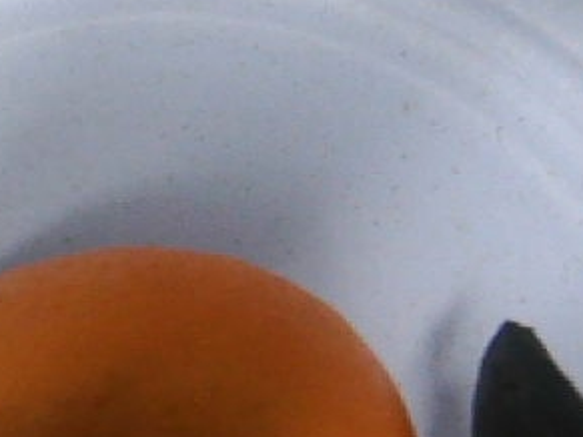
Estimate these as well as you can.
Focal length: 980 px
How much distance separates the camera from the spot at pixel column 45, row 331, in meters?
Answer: 0.094 meters
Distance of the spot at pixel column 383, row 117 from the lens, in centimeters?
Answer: 16.3 centimeters
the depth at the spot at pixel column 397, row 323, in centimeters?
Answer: 15.6 centimeters
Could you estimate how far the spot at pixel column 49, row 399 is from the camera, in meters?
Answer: 0.089 meters
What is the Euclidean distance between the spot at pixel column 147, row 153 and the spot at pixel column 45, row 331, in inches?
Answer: 2.7 inches
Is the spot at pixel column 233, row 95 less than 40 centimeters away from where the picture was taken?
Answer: yes
